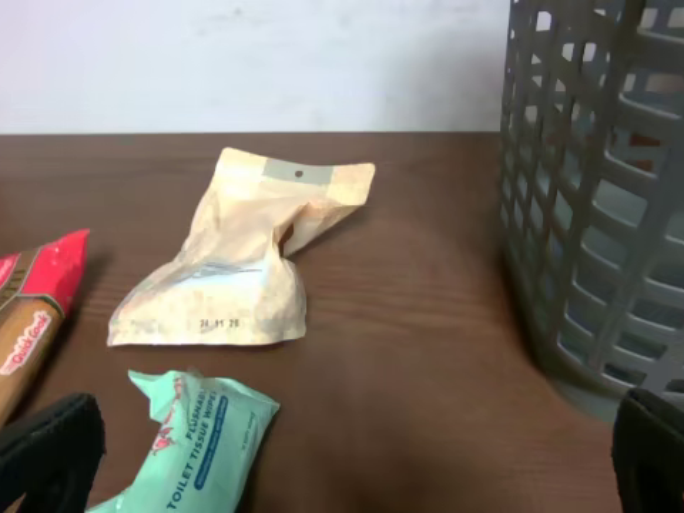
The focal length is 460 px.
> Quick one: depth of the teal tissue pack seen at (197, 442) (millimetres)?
Roughly 210 millimetres
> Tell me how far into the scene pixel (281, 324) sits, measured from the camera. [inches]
Roughly 12.1 inches
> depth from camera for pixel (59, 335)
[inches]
Roughly 12.9 inches
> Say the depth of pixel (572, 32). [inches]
Roughly 8.0 inches
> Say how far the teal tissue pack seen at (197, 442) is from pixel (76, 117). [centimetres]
Roughly 57.7 centimetres
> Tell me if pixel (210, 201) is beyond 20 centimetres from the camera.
Yes
